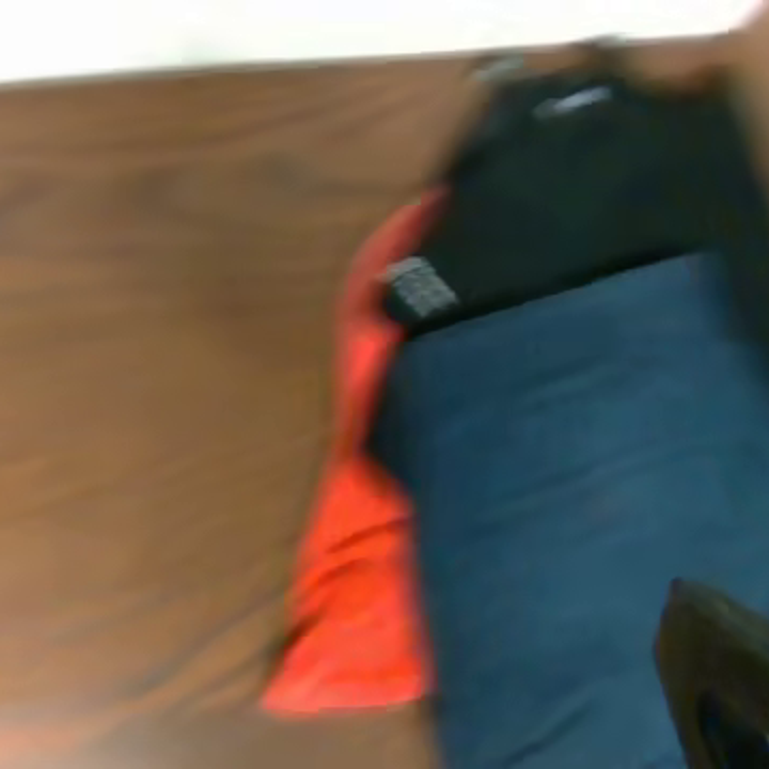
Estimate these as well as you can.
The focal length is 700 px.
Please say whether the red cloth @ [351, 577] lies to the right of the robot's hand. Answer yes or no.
Yes.
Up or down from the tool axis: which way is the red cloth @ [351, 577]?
Down.
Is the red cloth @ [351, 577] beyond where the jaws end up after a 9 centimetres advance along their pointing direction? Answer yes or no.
Yes.
